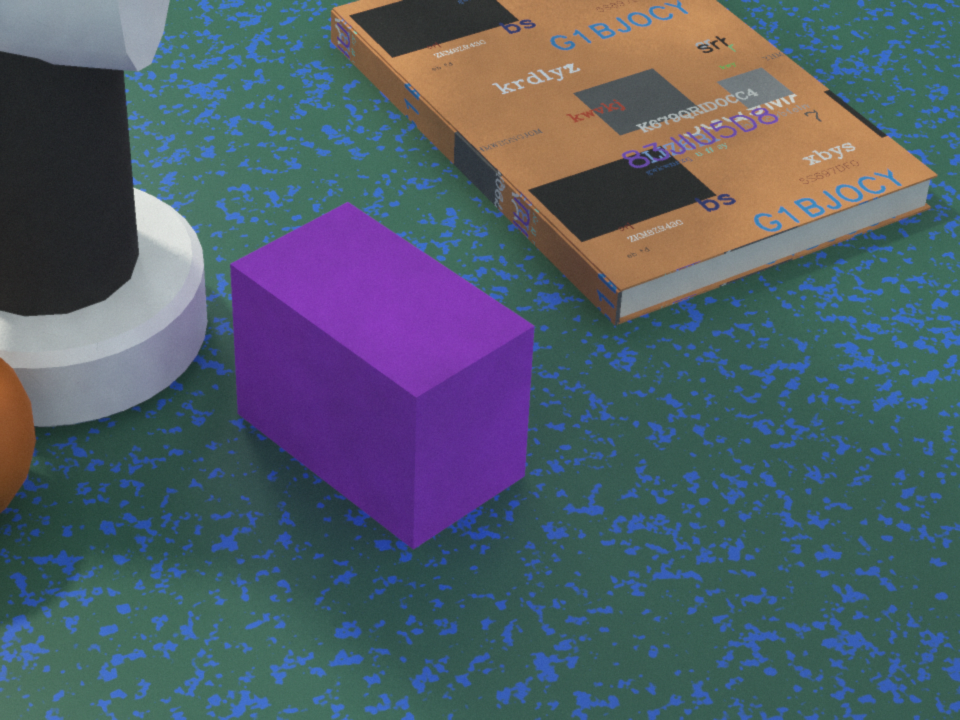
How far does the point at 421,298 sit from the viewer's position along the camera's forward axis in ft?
2.406

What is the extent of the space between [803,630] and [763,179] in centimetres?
23.0

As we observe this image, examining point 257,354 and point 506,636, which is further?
point 257,354

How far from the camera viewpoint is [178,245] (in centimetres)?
80.6

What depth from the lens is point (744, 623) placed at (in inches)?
28.29

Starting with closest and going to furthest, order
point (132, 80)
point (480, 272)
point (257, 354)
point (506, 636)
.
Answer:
point (506, 636) < point (257, 354) < point (480, 272) < point (132, 80)

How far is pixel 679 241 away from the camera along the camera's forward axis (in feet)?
2.780

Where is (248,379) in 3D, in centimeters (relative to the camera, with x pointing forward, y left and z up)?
(77.1, 8.2, -0.7)

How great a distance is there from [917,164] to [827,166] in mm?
37

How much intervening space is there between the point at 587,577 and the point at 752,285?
0.175m

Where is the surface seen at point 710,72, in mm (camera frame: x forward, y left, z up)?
(940, -99, 124)

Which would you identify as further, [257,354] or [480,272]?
[480,272]

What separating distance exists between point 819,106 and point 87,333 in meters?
0.336

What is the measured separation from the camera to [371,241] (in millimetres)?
756

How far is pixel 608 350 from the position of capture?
2.699ft

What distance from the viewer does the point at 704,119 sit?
91.2cm

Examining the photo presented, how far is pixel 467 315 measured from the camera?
2.386ft
